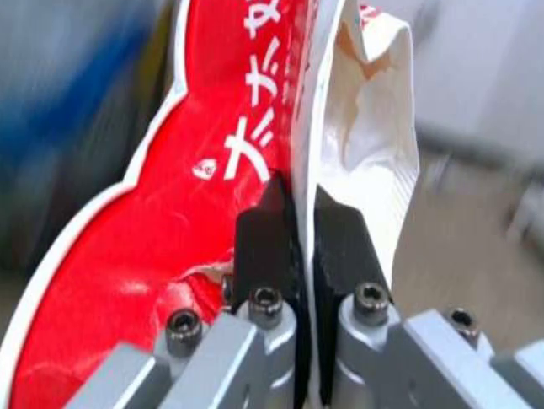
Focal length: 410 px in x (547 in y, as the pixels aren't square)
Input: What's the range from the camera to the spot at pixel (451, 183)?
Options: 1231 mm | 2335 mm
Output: 1231 mm
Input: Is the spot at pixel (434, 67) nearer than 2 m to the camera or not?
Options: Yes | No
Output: Yes
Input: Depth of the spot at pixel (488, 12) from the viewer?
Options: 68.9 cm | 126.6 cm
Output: 126.6 cm
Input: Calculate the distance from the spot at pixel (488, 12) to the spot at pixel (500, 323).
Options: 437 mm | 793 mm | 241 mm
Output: 793 mm
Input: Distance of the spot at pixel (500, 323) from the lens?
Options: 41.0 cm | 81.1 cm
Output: 81.1 cm
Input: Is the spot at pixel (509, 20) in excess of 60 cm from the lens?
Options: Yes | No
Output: Yes
